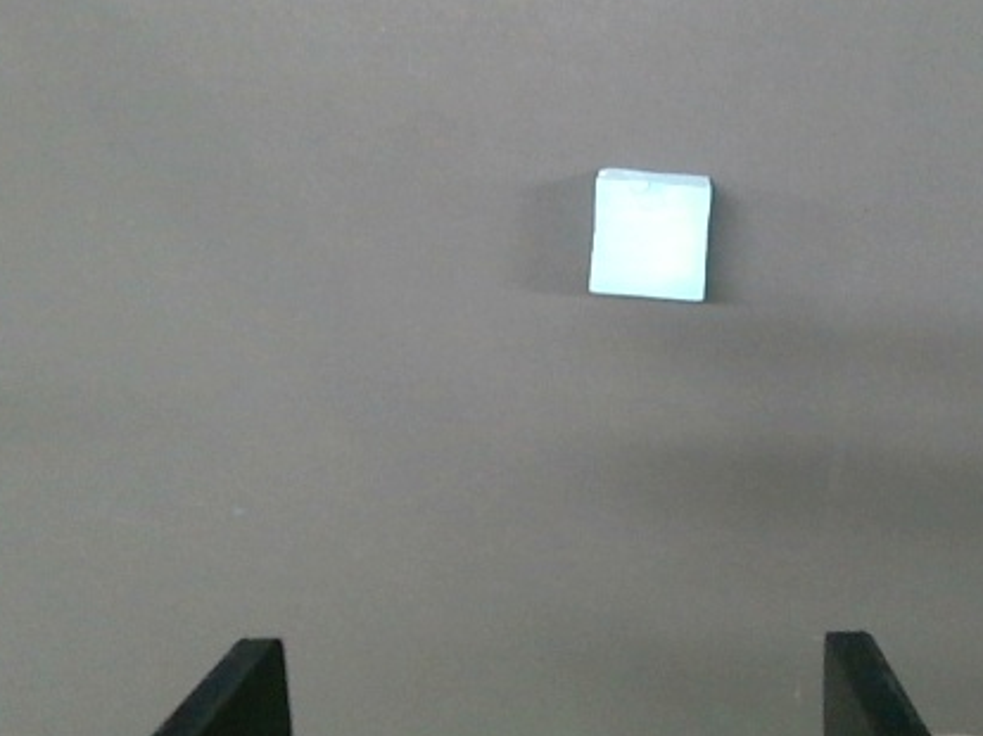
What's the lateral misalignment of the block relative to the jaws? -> 2.6 centimetres right
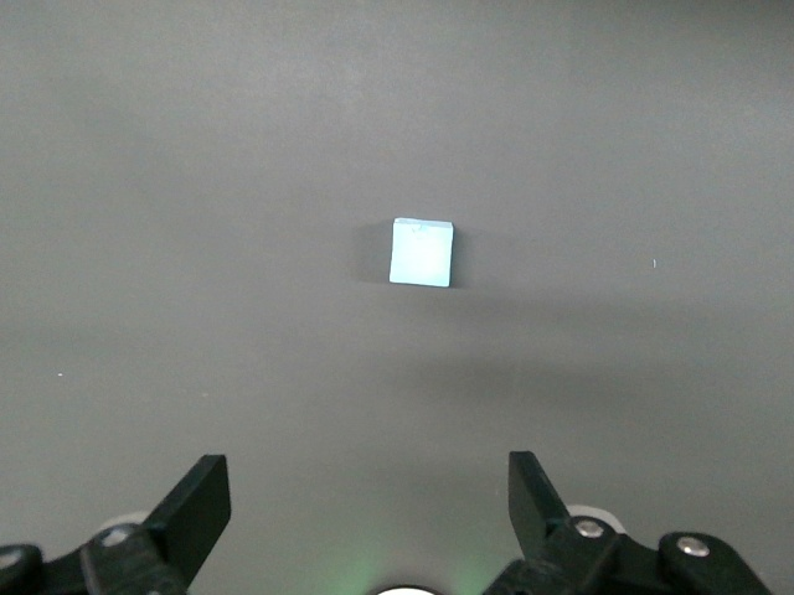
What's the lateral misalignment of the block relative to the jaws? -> 3.2 centimetres right
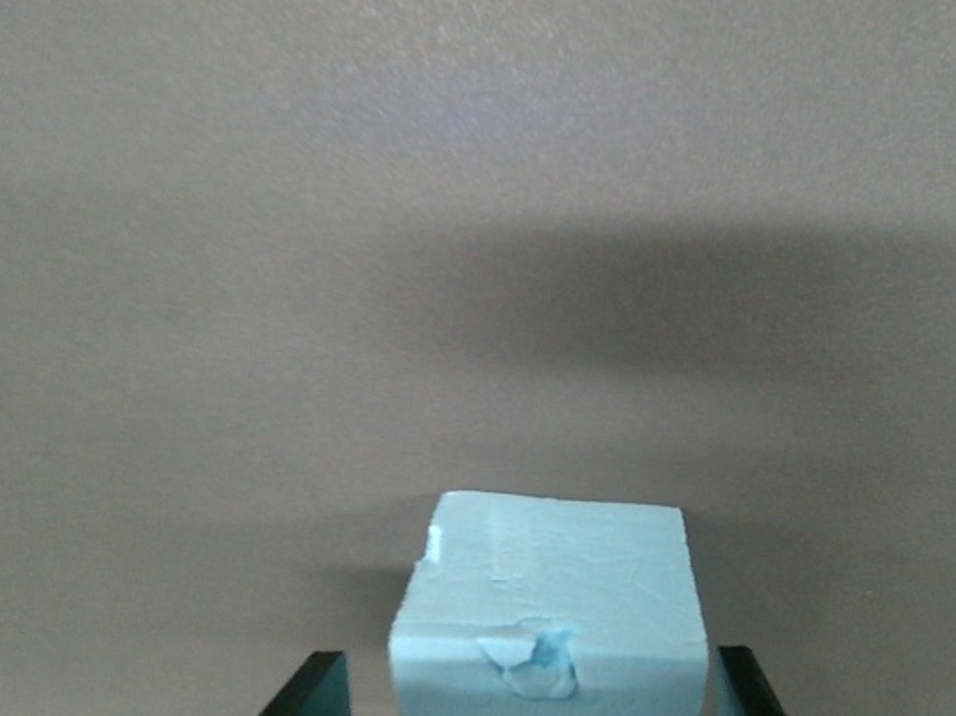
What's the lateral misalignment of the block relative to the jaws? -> 0.5 centimetres right
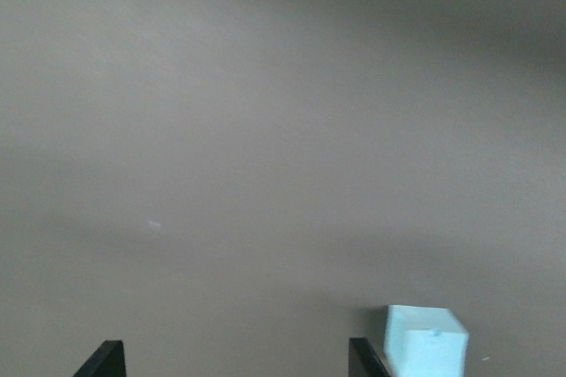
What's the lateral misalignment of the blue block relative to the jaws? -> 16.6 centimetres right
